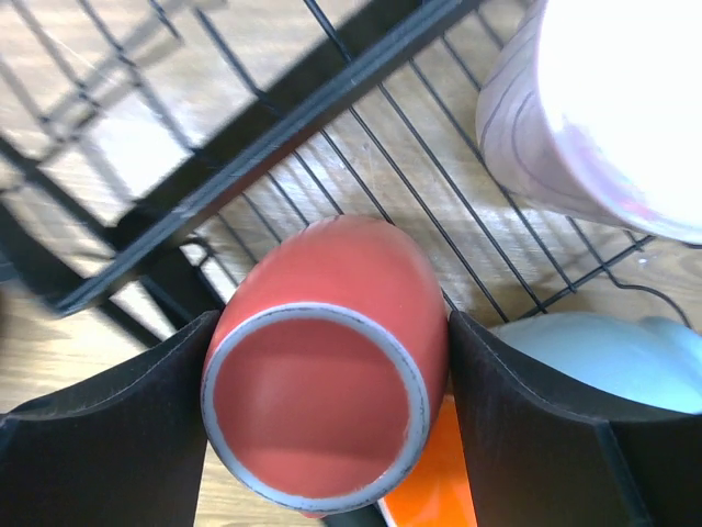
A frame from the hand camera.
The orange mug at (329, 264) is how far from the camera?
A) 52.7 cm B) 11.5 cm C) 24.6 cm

B) 11.5 cm

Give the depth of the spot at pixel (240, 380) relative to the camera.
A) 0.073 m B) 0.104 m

B) 0.104 m

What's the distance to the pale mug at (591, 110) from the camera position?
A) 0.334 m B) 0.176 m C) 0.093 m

C) 0.093 m

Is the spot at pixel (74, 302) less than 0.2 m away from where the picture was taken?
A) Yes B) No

A) Yes

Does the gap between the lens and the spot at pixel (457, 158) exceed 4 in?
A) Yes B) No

A) Yes

